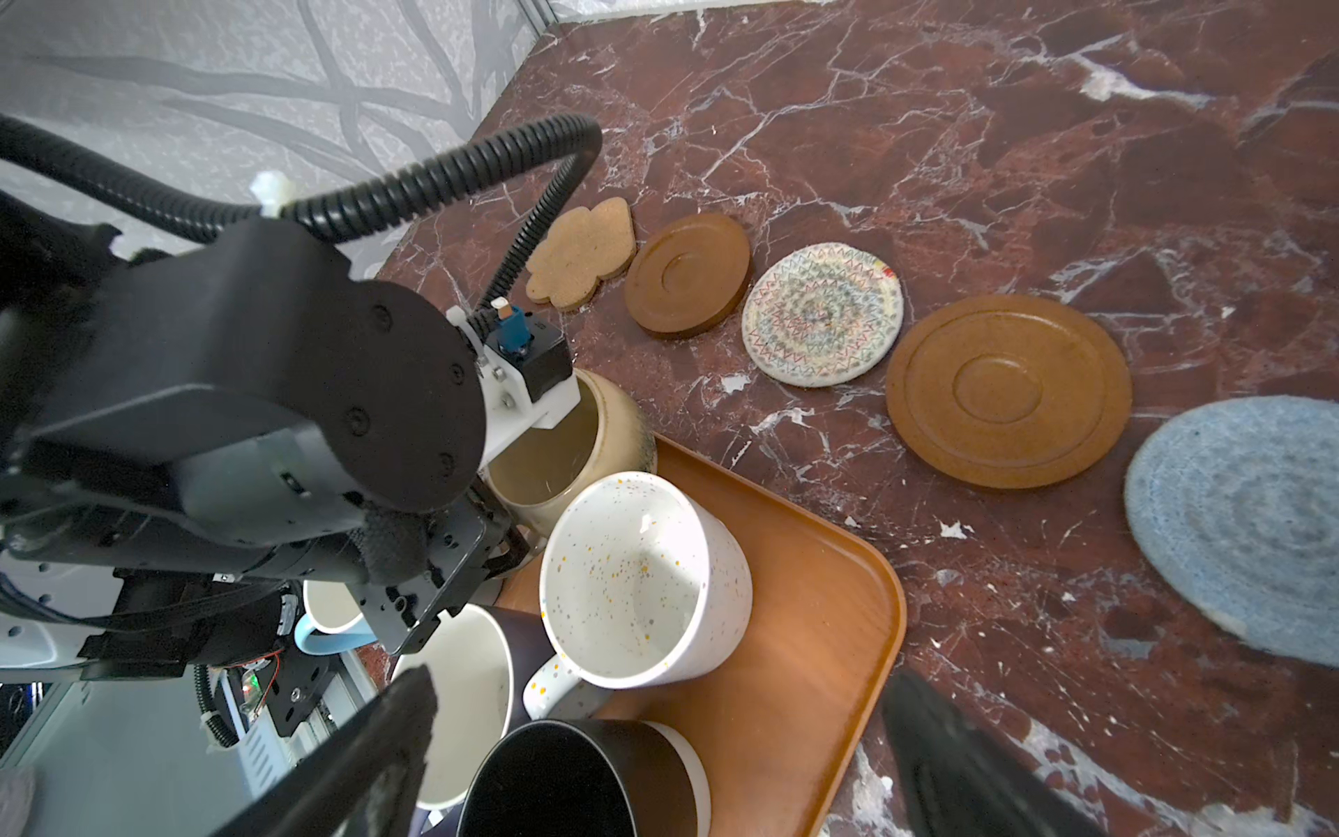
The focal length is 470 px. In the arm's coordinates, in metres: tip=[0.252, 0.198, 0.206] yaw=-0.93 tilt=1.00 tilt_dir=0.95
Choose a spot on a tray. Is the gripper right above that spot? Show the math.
Tray: pixel (774, 716)
Going straight down, the gripper lands at: (804, 678)
Gap right in the picture ≈ -0.018 m
Gap up in the picture ≈ -0.016 m
Picture right, in the arm's axes = (cos(yaw), sin(yaw)) = (cos(-0.93), sin(-0.93)) = (0.598, -0.802)
Picture up, in the arm's axes = (-sin(yaw), cos(yaw)) = (0.802, 0.598)
Move = gap right × picture right + gap up × picture up = -0.018 × (0.598, -0.802) + (-0.016) × (0.802, 0.598) = (-0.024, 0.005) m
Target = tip + move = (0.252, 0.198) + (-0.024, 0.005) = (0.228, 0.203) m
Length of the move = √((-0.024)² + 0.005²) = 0.025 m
Lined up (within 0.02 m)? 0.025 ≥ 0.02, so no
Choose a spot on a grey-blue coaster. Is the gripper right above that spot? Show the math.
Grey-blue coaster: pixel (1197, 510)
Going straight down, the gripper lands at: (804, 678)
Gap right in the picture ≈ 0.180 m
Gap up in the picture ≈ 0.062 m
Picture right, in the arm's axes = (cos(yaw), sin(yaw)) = (cos(-0.93), sin(-0.93)) = (0.598, -0.802)
Picture up, in the arm's axes = (-sin(yaw), cos(yaw)) = (0.802, 0.598)
Move = gap right × picture right + gap up × picture up = 0.180 × (0.598, -0.802) + 0.062 × (0.802, 0.598) = (0.157, -0.107) m
Target = tip + move = (0.252, 0.198) + (0.157, -0.107) = (0.409, 0.091) m
Length of the move = √(0.157² + (-0.107)²) = 0.190 m
Lined up (within 0.02 m)? 0.190 ≥ 0.02, so no
